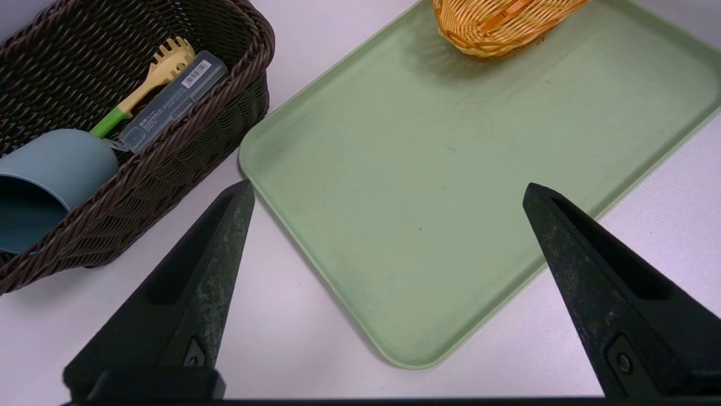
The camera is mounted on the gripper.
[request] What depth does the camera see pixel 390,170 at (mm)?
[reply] Around 331 mm.
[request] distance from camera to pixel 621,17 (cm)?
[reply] Pixel 621,17 sits about 34.5 cm away.
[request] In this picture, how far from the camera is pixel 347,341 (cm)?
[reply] Approximately 29.0 cm.
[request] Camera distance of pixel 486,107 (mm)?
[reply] I'd estimate 337 mm.
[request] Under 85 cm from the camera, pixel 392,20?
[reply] Yes
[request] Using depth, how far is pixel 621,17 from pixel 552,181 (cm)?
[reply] Straight line: 18.9 cm.
